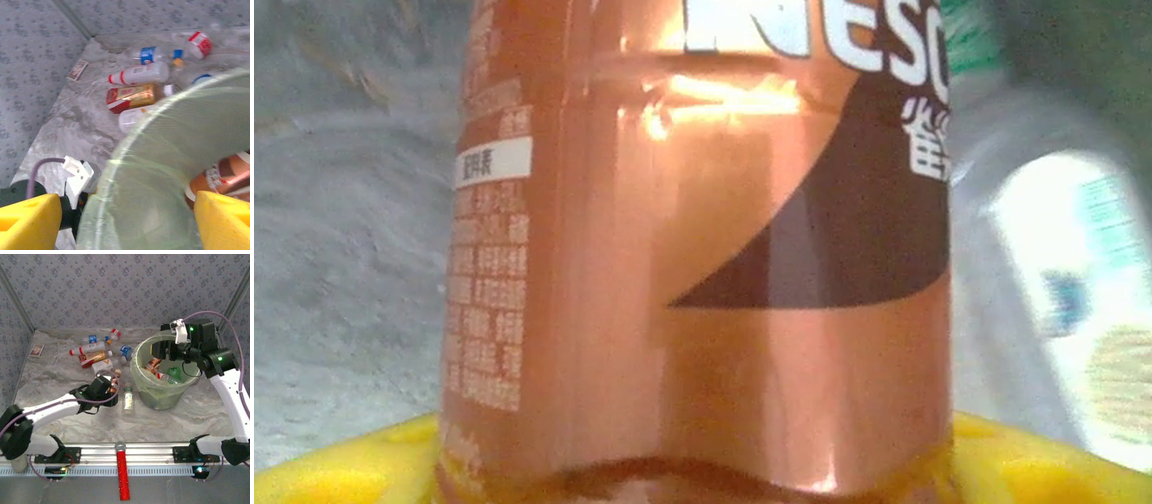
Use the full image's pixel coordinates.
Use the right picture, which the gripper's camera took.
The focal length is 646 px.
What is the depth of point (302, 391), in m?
0.143
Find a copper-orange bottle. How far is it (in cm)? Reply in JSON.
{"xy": [715, 217], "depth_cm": 5.8}
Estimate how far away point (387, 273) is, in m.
0.150
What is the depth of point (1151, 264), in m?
0.129
